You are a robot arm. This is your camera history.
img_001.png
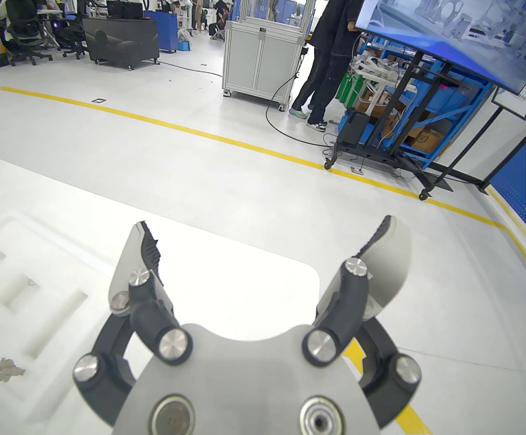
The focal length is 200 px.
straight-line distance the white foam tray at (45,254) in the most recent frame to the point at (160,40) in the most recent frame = 4.70 m.
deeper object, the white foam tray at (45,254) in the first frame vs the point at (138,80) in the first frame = The point at (138,80) in the first frame.
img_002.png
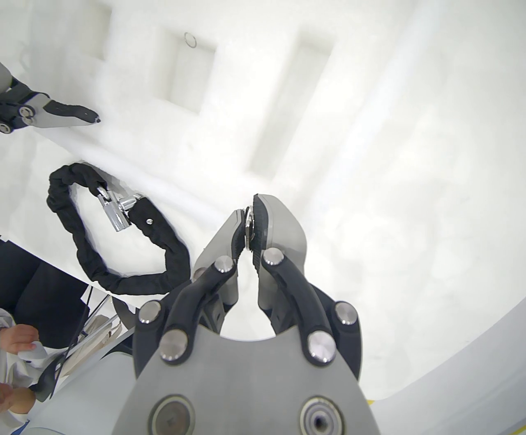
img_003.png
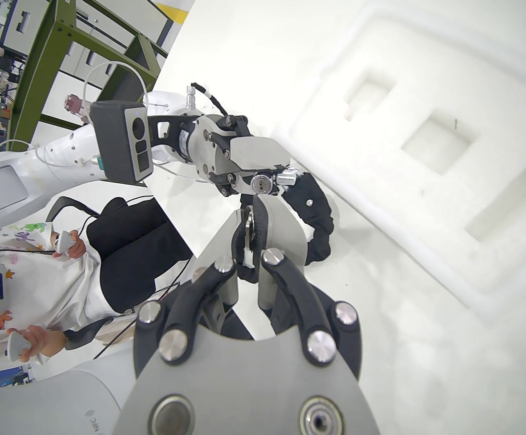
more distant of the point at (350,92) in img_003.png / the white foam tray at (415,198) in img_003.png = The point at (350,92) in img_003.png.
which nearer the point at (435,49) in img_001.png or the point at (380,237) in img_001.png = The point at (380,237) in img_001.png.
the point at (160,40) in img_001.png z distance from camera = 3.46 m.
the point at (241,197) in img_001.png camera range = 1.39 m.
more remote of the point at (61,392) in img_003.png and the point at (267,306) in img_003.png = The point at (61,392) in img_003.png.
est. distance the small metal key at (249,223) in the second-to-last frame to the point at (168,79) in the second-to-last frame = 0.14 m.
